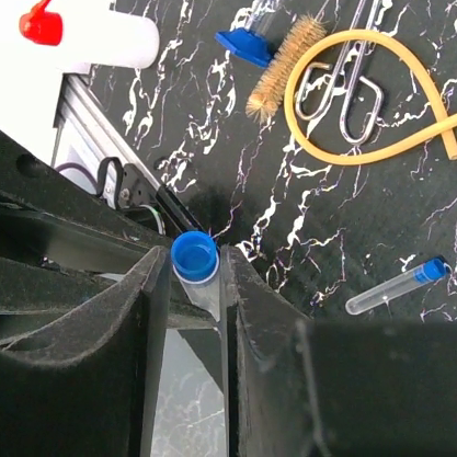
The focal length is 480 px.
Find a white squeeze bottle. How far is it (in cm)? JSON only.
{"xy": [107, 37], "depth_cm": 51.1}
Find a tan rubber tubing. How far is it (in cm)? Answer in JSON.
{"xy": [446, 122], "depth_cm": 29.8}
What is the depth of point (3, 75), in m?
0.67
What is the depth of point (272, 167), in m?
0.43
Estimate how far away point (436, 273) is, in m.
0.31
